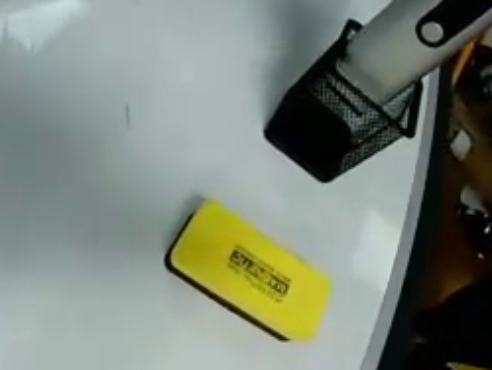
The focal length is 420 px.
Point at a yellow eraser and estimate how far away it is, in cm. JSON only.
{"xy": [221, 252], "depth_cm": 26.3}
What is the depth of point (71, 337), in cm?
22.7
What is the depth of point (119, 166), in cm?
27.8
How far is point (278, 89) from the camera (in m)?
0.360
